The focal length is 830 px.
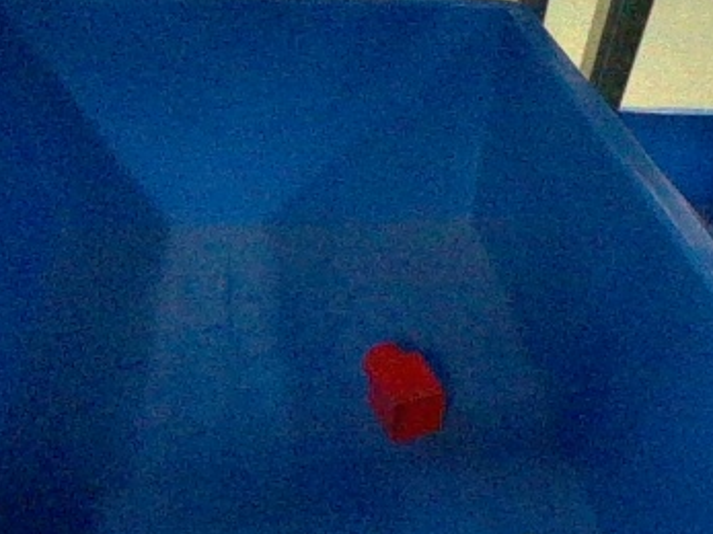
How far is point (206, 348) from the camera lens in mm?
540

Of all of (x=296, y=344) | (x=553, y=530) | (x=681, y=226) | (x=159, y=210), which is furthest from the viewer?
(x=159, y=210)

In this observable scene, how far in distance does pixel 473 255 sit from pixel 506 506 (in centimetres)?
23.9

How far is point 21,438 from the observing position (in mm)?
473

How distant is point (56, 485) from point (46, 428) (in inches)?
1.74

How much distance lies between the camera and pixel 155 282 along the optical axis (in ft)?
1.95

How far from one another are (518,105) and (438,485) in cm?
25.6

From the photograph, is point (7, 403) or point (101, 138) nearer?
point (7, 403)

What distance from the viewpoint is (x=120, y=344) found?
21.31 inches

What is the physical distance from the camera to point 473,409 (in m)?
0.49

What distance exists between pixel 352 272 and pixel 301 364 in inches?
4.07

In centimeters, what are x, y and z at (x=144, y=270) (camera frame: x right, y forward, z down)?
(-14.6, 60.3, 0.4)

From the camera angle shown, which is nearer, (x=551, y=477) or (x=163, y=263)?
(x=551, y=477)

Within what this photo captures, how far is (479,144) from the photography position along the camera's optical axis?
2.074 feet

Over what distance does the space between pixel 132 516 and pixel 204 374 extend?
111mm

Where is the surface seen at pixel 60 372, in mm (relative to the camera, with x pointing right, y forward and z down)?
(-177, 519, 66)

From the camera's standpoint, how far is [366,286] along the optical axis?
23.34 inches

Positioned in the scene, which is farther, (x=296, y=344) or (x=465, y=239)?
(x=465, y=239)

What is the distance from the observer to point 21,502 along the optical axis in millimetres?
437

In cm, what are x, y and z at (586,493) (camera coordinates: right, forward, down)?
(12.7, 43.3, 12.6)

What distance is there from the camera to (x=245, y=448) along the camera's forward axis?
0.47 metres

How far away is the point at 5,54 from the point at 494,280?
34.0 centimetres

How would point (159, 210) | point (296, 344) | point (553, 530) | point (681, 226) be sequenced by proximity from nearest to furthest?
point (681, 226) < point (553, 530) < point (296, 344) < point (159, 210)
